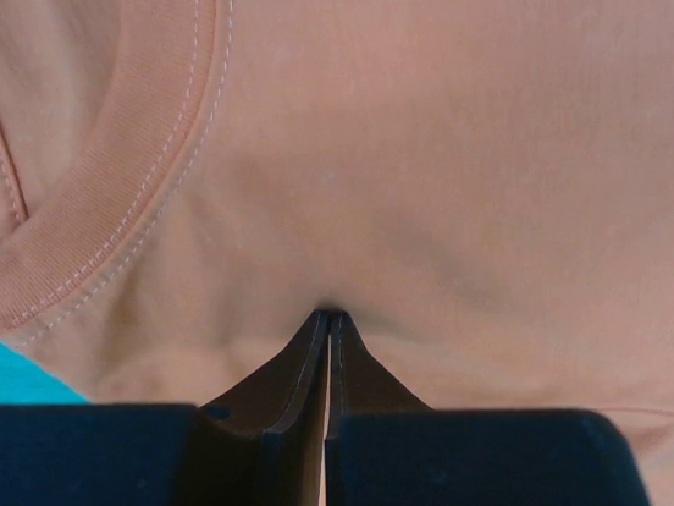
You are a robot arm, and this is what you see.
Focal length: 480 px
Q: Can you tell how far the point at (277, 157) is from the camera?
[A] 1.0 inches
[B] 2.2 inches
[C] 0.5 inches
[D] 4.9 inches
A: D
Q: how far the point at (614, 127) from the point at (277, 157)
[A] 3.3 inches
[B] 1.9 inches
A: A
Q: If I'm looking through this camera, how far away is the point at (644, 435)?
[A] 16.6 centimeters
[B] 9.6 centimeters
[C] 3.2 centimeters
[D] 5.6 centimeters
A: A
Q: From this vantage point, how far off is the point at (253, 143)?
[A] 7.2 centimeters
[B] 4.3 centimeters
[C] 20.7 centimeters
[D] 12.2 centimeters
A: D
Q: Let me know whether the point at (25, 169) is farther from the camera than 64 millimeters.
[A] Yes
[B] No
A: A
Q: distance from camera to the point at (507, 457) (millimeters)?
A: 31 millimeters.
